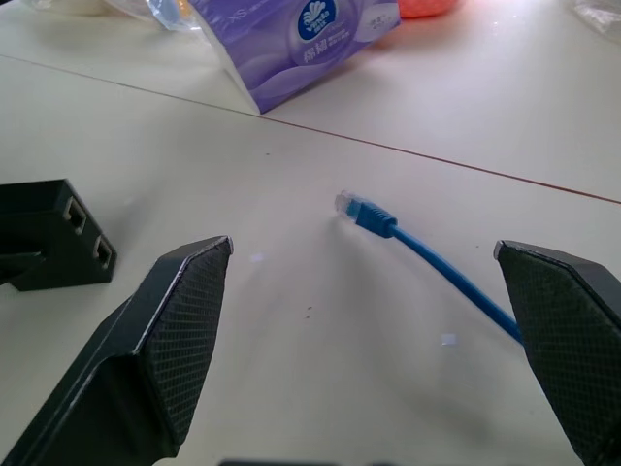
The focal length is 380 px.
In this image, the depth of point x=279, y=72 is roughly 0.256 metres.
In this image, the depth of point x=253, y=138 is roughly 0.249 metres.
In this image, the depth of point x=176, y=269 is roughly 0.073 metres.
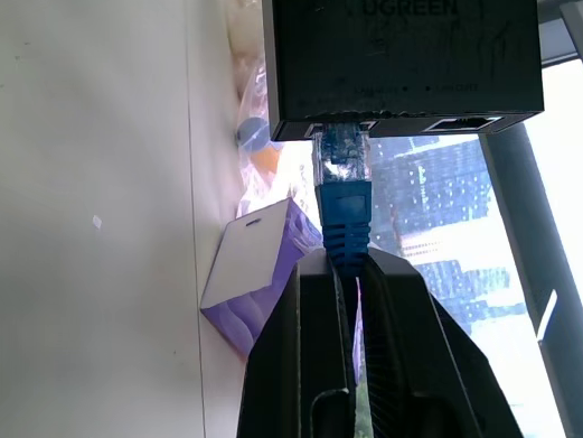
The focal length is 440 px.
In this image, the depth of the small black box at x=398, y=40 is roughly 0.086 metres.
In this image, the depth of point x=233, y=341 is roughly 0.326 metres.
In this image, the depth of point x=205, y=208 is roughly 0.336 metres.
